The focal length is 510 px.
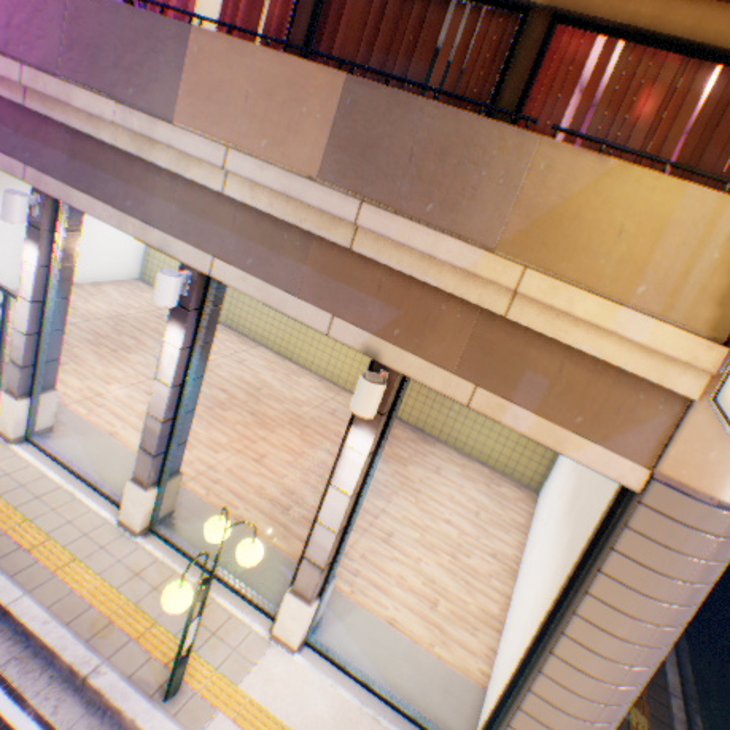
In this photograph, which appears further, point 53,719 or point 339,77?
point 53,719

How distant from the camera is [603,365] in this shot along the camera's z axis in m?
4.58

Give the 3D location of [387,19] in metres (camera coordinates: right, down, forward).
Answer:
(0.29, -4.40, 6.12)

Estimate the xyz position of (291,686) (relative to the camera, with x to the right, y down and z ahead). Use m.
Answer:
(-0.88, 3.94, 6.72)

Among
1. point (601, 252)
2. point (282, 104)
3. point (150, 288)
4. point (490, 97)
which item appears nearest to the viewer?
point (601, 252)

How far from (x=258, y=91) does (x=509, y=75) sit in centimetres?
281

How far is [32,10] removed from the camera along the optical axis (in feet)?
20.8

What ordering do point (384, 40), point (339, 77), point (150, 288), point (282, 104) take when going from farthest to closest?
1. point (150, 288)
2. point (384, 40)
3. point (282, 104)
4. point (339, 77)

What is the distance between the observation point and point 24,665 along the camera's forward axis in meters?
6.25

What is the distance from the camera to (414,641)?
784cm

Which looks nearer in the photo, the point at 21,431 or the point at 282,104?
the point at 282,104

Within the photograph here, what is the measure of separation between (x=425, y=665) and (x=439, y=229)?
619 cm

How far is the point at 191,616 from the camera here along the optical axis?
18.6 ft

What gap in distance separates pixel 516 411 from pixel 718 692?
8.10 m

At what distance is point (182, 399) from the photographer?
23.9 ft

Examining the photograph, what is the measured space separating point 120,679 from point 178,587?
2.05 meters

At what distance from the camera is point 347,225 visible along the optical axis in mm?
5238

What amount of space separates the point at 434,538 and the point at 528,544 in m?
1.93

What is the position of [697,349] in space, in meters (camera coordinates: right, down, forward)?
(2.74, -0.14, 4.04)

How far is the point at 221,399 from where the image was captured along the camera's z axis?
12085 mm

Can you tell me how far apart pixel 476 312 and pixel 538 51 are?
309 centimetres

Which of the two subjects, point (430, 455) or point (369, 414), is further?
point (430, 455)

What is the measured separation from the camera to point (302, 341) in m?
14.9
